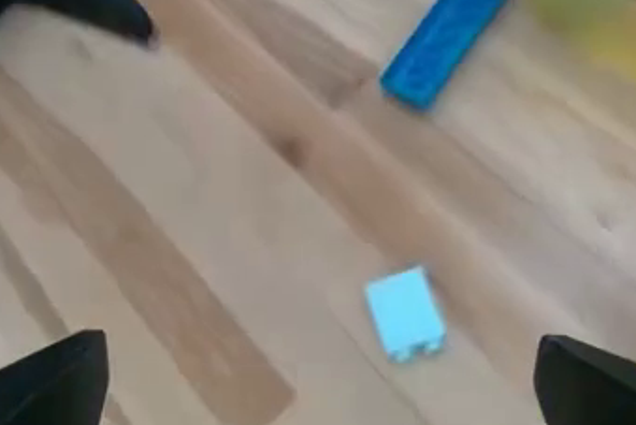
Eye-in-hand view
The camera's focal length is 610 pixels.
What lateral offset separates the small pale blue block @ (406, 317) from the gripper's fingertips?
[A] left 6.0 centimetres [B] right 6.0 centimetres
B

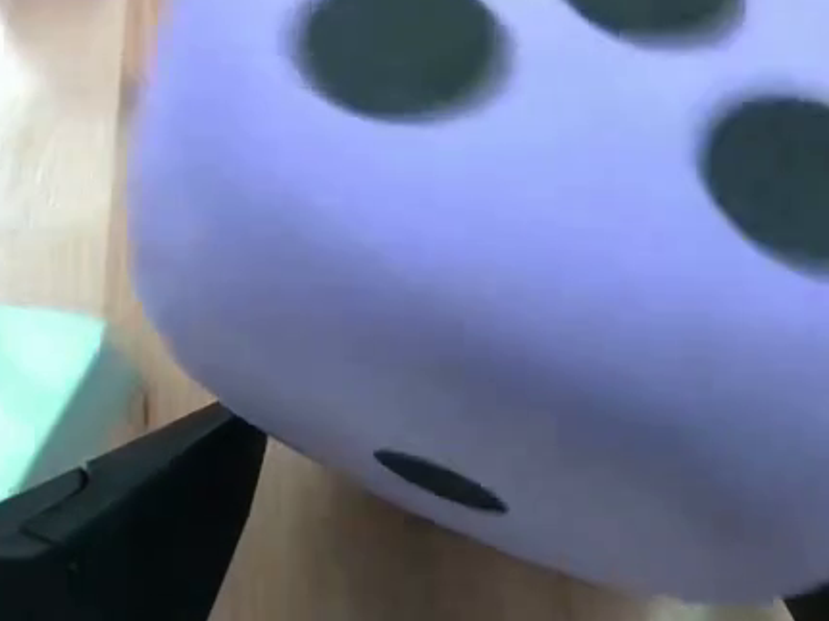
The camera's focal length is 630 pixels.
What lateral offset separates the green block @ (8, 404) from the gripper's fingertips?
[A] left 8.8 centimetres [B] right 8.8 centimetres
A

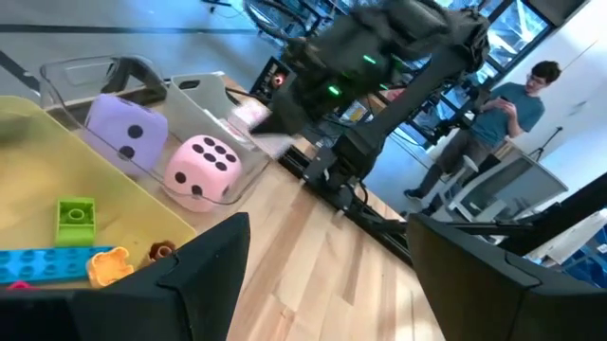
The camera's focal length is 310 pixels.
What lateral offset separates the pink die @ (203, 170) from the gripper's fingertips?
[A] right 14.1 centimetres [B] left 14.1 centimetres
B

